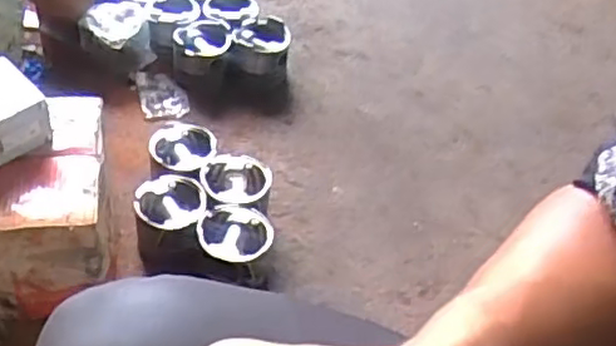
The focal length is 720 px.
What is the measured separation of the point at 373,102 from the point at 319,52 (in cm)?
15.9

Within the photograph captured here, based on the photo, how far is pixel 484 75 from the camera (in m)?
1.29

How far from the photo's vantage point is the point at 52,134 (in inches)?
32.15

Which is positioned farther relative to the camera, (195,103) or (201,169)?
(195,103)

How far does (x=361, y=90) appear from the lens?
1226 mm

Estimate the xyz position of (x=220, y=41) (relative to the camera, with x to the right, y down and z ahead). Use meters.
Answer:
(-0.144, -0.215, 1.169)

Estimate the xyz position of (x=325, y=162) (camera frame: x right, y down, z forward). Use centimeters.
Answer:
(2.4, -1.6, 110.1)

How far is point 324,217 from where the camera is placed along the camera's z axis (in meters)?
1.02

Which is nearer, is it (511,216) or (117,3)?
(511,216)

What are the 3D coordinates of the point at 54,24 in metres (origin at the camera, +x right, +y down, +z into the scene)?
(-0.422, -0.249, 1.150)

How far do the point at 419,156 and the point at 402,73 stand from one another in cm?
21.0

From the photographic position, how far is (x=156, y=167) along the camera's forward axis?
957 millimetres

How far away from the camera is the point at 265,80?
46.85 inches

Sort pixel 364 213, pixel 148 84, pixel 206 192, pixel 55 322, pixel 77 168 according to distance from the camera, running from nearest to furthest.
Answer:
pixel 55 322
pixel 77 168
pixel 206 192
pixel 364 213
pixel 148 84

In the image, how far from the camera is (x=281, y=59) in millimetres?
1189

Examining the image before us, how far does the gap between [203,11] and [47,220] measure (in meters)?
0.59

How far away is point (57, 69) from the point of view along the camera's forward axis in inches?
45.31

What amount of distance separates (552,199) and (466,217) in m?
0.61

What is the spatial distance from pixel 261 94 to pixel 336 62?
0.543 ft

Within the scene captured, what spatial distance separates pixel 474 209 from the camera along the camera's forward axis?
40.91 inches

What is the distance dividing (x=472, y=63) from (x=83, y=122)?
709 millimetres

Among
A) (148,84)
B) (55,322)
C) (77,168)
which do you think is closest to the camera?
(55,322)
